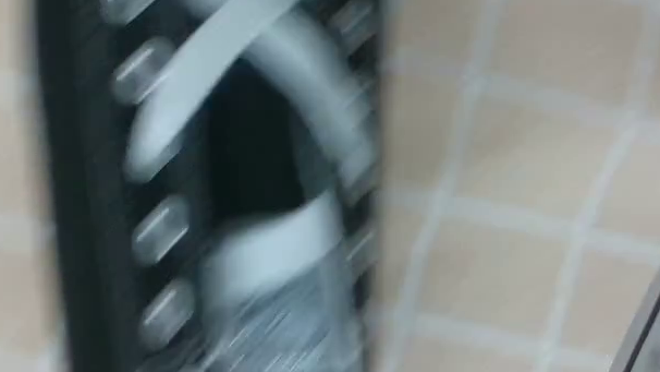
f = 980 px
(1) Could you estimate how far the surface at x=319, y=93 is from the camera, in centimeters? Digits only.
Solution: 20.6
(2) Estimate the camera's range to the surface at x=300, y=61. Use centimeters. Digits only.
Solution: 20.6
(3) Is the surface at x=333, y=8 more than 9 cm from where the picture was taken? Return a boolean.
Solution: True
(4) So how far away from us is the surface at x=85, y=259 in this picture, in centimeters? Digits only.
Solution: 21.7
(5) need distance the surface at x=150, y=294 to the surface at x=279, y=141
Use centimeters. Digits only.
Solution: 4.1
